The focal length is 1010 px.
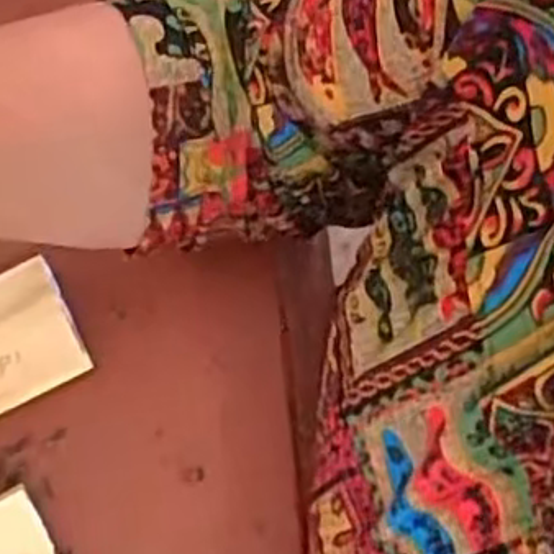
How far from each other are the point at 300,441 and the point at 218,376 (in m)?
0.04

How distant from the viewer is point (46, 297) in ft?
1.41

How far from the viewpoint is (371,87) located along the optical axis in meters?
0.31

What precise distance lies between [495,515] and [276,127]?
157 mm

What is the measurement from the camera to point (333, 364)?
34.6cm

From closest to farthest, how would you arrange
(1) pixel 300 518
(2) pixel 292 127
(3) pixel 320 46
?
(3) pixel 320 46
(2) pixel 292 127
(1) pixel 300 518

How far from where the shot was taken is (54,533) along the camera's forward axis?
420mm

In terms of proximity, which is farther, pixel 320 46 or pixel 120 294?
pixel 120 294

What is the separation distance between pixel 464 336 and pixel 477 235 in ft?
0.09

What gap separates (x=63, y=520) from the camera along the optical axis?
42.3cm

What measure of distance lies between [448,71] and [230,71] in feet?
0.34

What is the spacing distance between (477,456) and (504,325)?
3.5cm

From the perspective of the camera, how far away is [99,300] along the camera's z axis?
1.443 ft

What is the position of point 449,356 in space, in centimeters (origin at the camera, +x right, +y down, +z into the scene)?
(4.9, 2.2, 28.8)

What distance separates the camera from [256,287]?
44.2 centimetres

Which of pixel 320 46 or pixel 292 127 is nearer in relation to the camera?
pixel 320 46

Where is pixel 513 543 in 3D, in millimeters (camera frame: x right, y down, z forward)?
(62, 69, 273)

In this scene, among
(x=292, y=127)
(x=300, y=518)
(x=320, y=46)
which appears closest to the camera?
(x=320, y=46)

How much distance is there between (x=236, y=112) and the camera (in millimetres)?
364

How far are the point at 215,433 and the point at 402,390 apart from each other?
14.4 centimetres

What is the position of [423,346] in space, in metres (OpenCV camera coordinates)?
(0.043, 0.020, 0.298)

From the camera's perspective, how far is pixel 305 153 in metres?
0.37

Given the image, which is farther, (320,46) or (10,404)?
(10,404)
